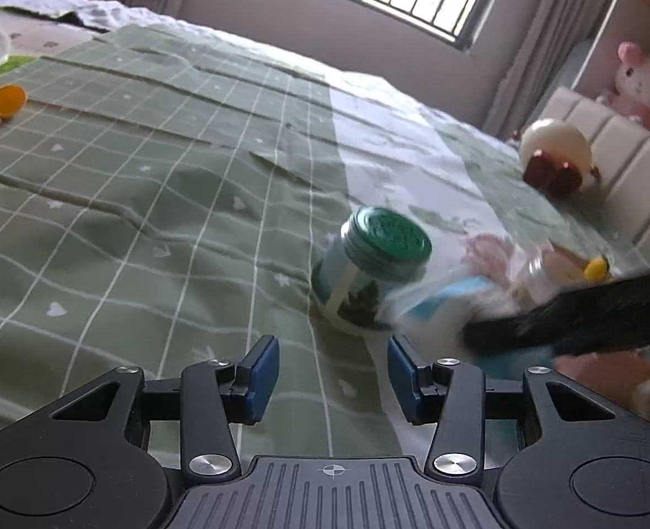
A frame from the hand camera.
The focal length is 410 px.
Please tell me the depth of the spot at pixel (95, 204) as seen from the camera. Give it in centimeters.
The spot at pixel (95, 204) sits 29.6 cm from the camera.
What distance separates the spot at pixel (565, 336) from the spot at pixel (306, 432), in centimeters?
The Euclidean distance from the spot at pixel (565, 336) to the spot at pixel (306, 432) measures 14.9 cm.
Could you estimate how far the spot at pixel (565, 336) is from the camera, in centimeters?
In this image, the depth of the spot at pixel (565, 336) is roughly 14.3 cm.
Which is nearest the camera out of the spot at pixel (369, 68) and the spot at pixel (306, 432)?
Depth-wise, of the spot at pixel (369, 68) and the spot at pixel (306, 432), the nearer is the spot at pixel (306, 432).
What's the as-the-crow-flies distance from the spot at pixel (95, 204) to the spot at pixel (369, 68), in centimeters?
The spot at pixel (95, 204) and the spot at pixel (369, 68) are 205.1 cm apart.
